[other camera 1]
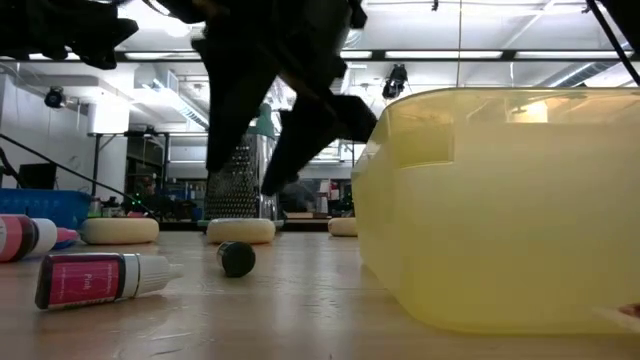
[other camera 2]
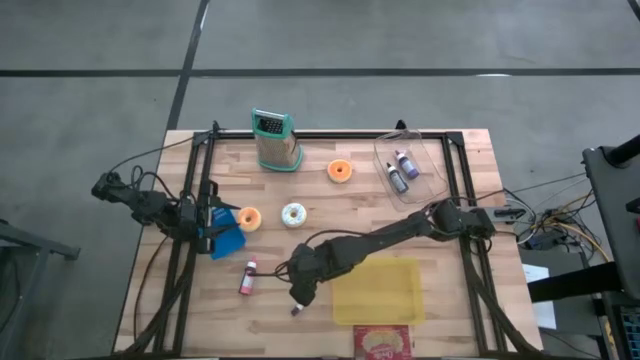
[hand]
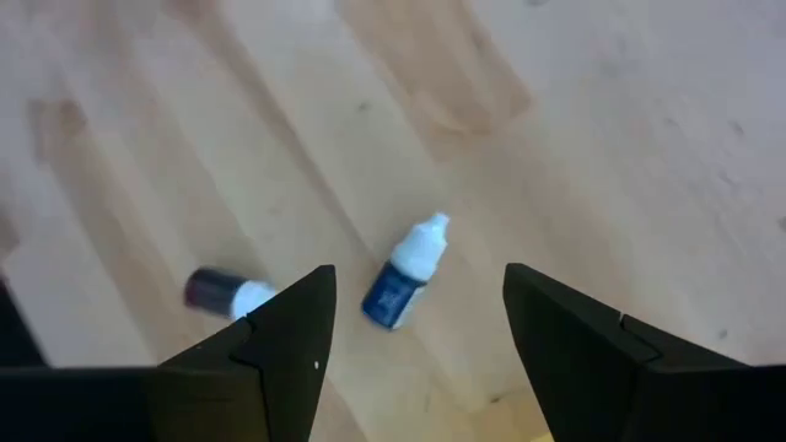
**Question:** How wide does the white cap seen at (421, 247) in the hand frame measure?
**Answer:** About 1.5cm.

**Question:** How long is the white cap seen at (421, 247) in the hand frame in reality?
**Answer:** Roughly 2.7cm.

